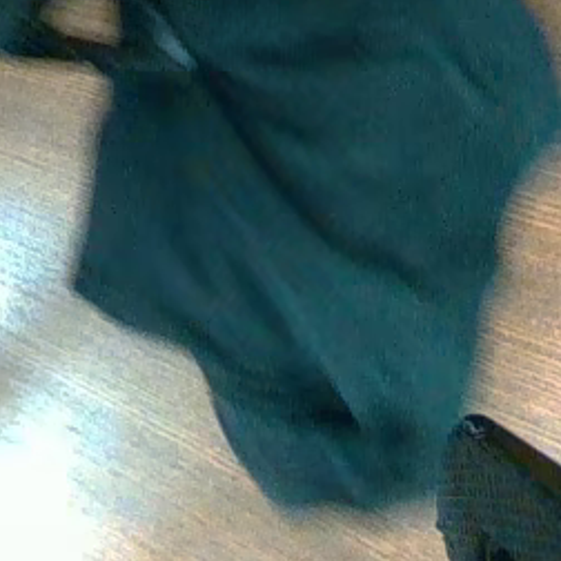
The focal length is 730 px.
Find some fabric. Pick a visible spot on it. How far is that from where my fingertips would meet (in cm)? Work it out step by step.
Where the fingertips would meet: pixel (201, 450), depth ≈ 9.5 cm
Fabric: pixel (310, 168), depth ≈ 30.7 cm
Ahead = object depth - fingertip depth = 30.7 - 9.5 = 21.2 cm
Right of the fingertips ≈ 4.6 cm
Down from the fingertips ≈ -4.2 cm
Straight-line distance = √(ahead² + right² + down²) = √(21.2² + 4.6² + (-4.2)²) = 22.1 cm
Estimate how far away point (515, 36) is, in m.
0.269
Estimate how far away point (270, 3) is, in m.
0.306
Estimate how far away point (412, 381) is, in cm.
28.9
